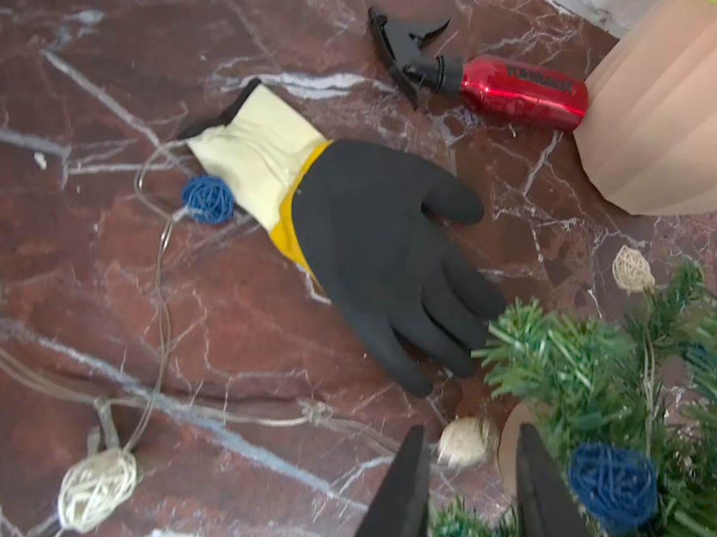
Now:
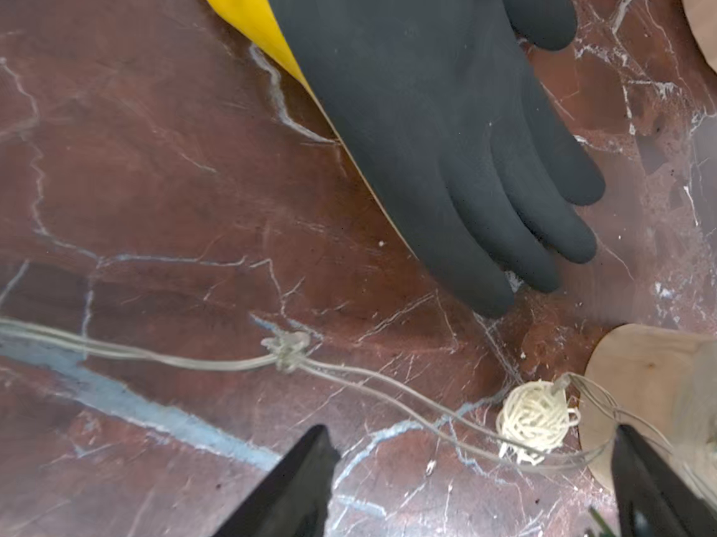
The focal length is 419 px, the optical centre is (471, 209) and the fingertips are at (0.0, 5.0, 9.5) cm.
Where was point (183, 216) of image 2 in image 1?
[265, 352]
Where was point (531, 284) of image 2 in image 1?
[456, 374]
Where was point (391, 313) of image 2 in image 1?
[371, 395]
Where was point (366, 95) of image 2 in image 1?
[347, 290]
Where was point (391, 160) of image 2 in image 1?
[361, 321]
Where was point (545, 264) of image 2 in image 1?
[462, 363]
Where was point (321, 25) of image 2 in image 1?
[325, 260]
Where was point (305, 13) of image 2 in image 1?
[318, 255]
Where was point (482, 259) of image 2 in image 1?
[412, 368]
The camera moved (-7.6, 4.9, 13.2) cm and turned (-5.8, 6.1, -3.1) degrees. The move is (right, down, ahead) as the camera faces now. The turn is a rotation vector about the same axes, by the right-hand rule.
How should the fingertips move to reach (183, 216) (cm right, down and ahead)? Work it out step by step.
Match in image 1: (265, 352)
Lens distortion: small, but non-square pixels can throw off triangulation
Depth ≈ 12.8 cm
Right of the camera = (x - centre x) * depth / focal length = (183 - 471) * 12.8 / 419 = -8.8 cm
Down from the camera = (y - centre y) * depth / focal length = (216 - 209) * 12.8 / 419 = 0.2 cm
From the fingertips = (right, down, depth) - fingertips = (-8.8, 0.2, 12.8) - (0.0, 5.0, 9.5) = (-8.8, -4.8, 3.3) cm
If I closed now, would that point be between the fingertips? no
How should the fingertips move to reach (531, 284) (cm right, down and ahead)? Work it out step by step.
Match in image 1: (456, 374)
Lens distortion: small
Corrected for the turn = (456, 374) rotated by (5.8, -6.1, 3.1) degrees = (405, 326)
Parallax in x = 405 - 531 = -126 px
Pixels from centre = 405 - 471 = -66 px
Depth = (focal length * move right - pixels from centre * move ahead) / parallax = (419 * (-7.6) - (-66) * 13.2) / (-126) = (-3184.4 - (-871.2)) / (-126) = -2313.2 / (-126) = 18.4 cm
Right of the camera ≈ 2.6 cm
Down from the camera ≈ 3.1 cm
From the fingertips = (right, down, depth) - fingertips = (2.6, 3.1, 18.4) - (0.0, 5.0, 9.5) = (2.6, -1.9, 8.9) cm
If I closed now, would that point be between the fingertips? no
